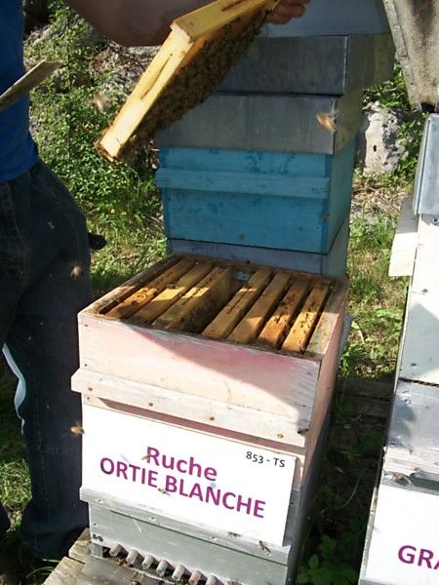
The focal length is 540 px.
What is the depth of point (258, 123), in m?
1.187
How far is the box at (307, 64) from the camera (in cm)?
129.0
